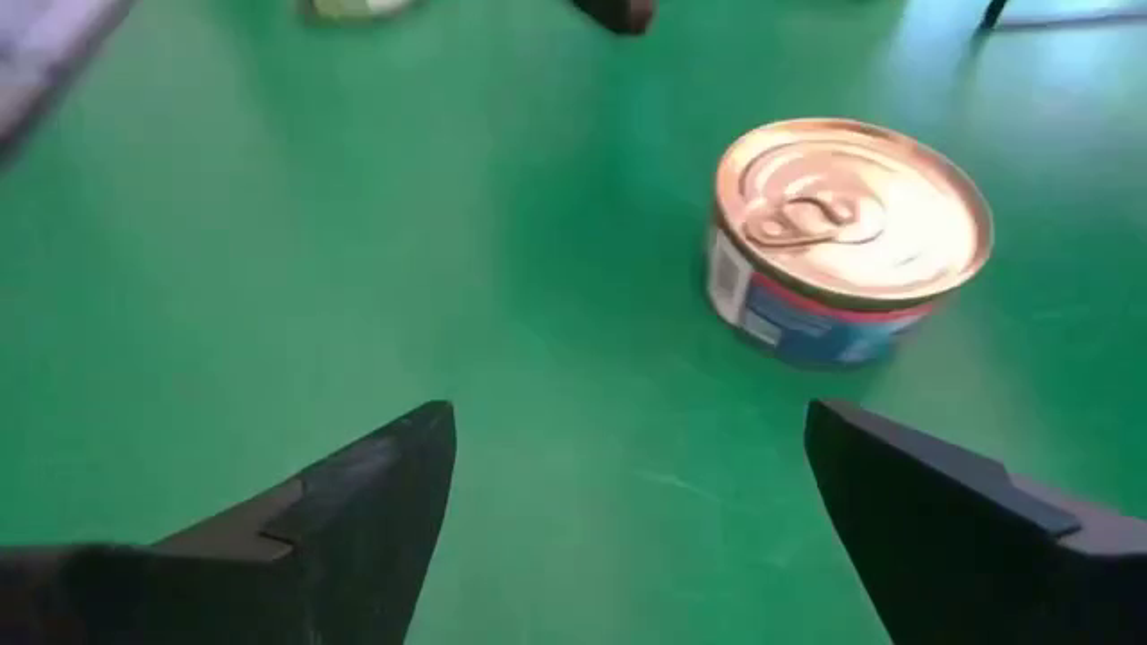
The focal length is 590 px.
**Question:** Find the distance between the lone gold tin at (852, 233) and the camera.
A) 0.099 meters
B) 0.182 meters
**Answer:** B) 0.182 meters

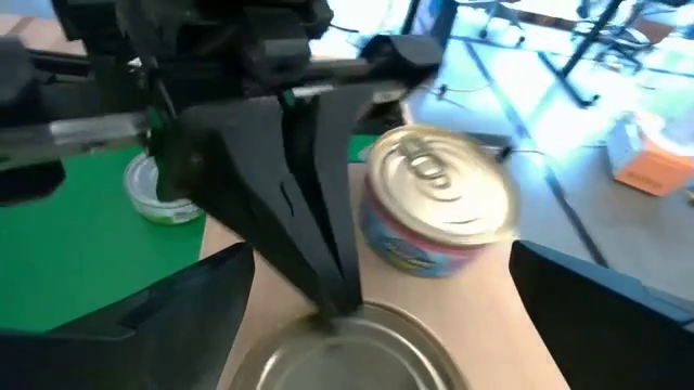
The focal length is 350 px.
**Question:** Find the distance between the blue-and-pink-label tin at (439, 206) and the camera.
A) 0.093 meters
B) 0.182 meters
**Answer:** B) 0.182 meters

